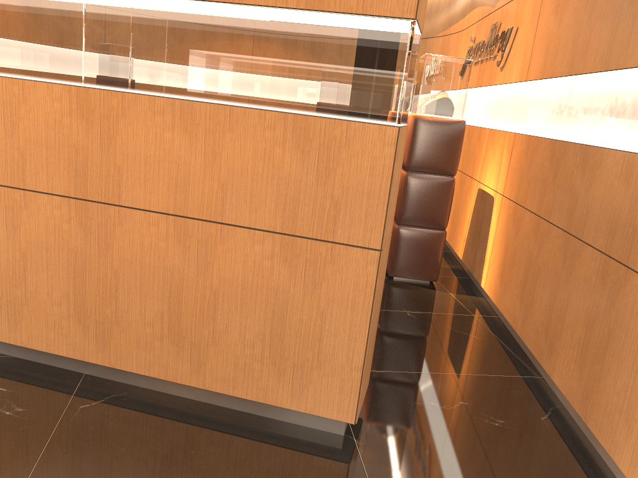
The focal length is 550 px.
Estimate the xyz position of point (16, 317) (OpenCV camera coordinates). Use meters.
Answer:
(-1.55, 0.40, 2.83)

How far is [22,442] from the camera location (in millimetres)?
2289

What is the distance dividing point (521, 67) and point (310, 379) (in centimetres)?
330

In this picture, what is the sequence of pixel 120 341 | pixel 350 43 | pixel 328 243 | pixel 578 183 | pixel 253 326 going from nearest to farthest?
pixel 350 43 → pixel 328 243 → pixel 253 326 → pixel 120 341 → pixel 578 183

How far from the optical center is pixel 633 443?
2.35m

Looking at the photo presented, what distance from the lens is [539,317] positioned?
3.51m

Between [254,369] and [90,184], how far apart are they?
1.15m

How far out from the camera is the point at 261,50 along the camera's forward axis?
2262 millimetres

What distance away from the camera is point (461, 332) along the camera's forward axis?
13.2 feet

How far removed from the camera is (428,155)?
188 inches

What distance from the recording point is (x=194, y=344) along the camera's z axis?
103 inches

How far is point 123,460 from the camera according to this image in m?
2.26

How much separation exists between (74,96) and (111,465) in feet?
5.25

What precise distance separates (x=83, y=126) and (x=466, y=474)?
91.4 inches

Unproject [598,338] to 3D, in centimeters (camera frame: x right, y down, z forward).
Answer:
(139, 50, 275)

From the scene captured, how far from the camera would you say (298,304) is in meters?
2.46

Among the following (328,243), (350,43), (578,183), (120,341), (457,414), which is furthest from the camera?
(578,183)

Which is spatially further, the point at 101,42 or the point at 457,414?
the point at 457,414

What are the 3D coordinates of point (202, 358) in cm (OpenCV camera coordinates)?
(-55, 57, 263)

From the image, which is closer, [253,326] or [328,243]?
[328,243]

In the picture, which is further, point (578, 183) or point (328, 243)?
point (578, 183)

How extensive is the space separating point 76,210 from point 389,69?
1.59 metres

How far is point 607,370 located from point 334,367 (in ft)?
4.30
